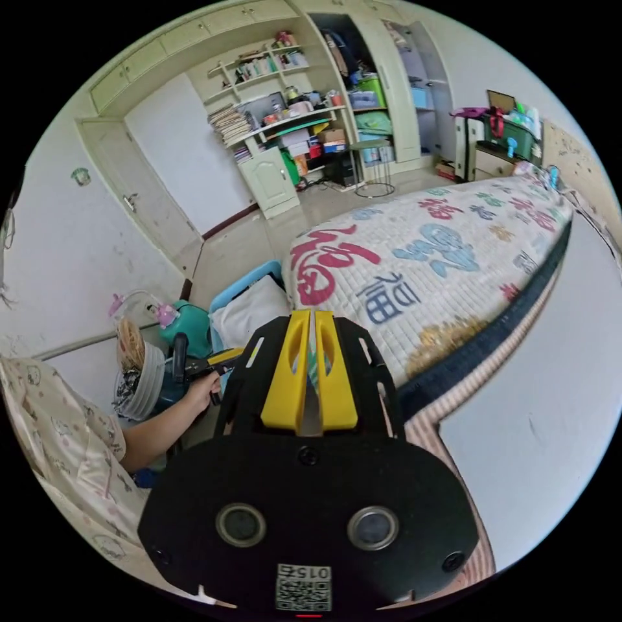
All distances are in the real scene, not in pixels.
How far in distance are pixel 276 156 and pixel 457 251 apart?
13.292 feet

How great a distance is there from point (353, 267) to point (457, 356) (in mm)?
456

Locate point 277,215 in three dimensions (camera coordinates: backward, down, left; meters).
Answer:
(-3.888, -2.452, 0.764)

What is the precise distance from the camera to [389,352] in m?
0.46

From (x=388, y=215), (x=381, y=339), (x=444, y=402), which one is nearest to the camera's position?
(x=444, y=402)

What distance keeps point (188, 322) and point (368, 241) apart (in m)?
2.11

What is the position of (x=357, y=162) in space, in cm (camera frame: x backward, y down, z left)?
(-326.4, -361.9, -108.7)

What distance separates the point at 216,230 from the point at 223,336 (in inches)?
189.72

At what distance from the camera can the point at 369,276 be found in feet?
2.01

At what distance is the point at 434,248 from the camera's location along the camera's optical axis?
61.0 centimetres

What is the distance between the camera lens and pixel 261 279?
1.52m

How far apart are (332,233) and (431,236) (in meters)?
0.44

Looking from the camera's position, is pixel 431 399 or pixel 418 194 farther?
pixel 418 194

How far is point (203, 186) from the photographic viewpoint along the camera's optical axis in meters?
3.63

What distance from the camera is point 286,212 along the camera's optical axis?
383.0 cm

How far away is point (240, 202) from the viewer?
14.258ft

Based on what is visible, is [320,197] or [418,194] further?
[320,197]

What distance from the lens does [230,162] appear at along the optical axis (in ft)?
11.26

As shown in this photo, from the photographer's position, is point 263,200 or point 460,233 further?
point 263,200

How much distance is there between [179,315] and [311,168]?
453.6cm

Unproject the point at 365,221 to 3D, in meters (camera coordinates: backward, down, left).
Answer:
(-0.800, -0.480, -0.267)

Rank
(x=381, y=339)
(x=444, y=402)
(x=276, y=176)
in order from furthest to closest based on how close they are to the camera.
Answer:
(x=276, y=176)
(x=381, y=339)
(x=444, y=402)

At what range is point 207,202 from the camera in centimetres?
398.2
